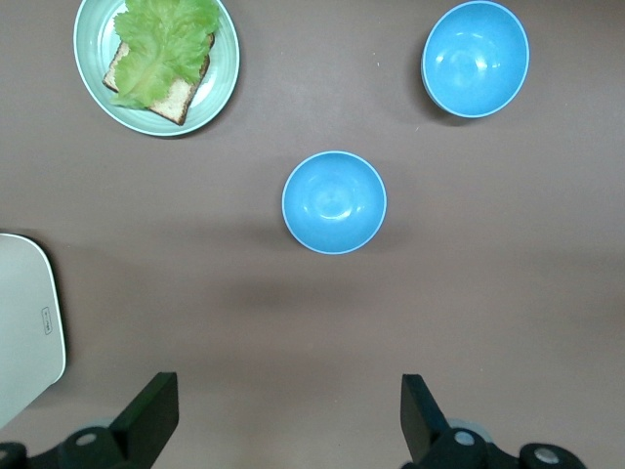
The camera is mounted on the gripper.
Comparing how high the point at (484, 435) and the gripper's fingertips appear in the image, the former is lower.
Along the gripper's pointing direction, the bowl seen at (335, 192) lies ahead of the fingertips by 37 cm.
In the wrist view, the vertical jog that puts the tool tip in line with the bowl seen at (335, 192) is 9 cm up.
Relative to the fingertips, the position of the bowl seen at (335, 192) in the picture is higher.
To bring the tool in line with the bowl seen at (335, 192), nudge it right.
